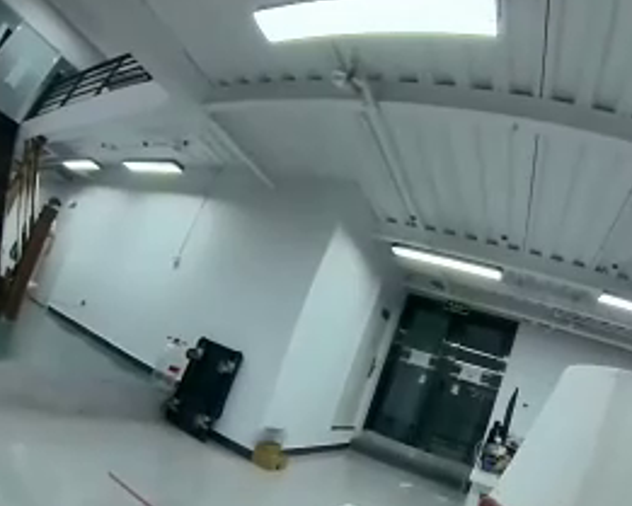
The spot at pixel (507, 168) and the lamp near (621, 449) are two hundred seventy-seven centimetres apart.
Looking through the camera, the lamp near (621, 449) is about eighteen centimetres away.
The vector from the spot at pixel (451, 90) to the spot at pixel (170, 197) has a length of three hundred seventy-three centimetres.
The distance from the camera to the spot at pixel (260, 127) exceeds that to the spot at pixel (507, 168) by one hundred centimetres.
